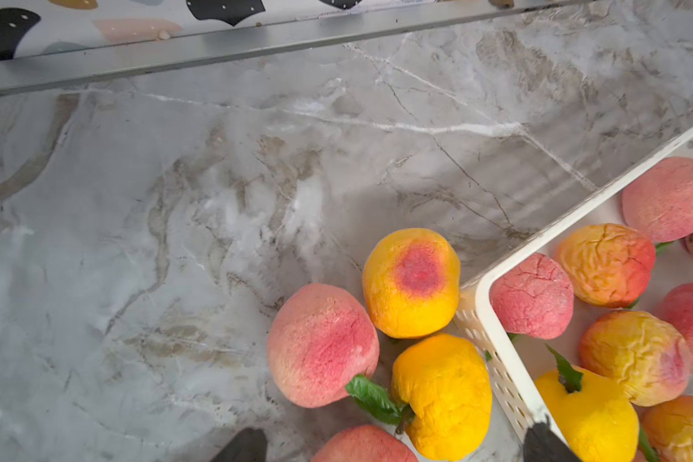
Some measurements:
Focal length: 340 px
The pink peach located at (532, 295) is positioned to the gripper's right.
The wrinkled yellow-orange peach located at (412, 266) is positioned to the gripper's right.
The forward offset of the wrinkled yellow-orange peach located at (412, 266) from the gripper's fingertips along the gripper's pointing direction is 4.7 in.
The approach-axis offset between the TCP and the pink peach located at (532, 295) is 5.2 in.
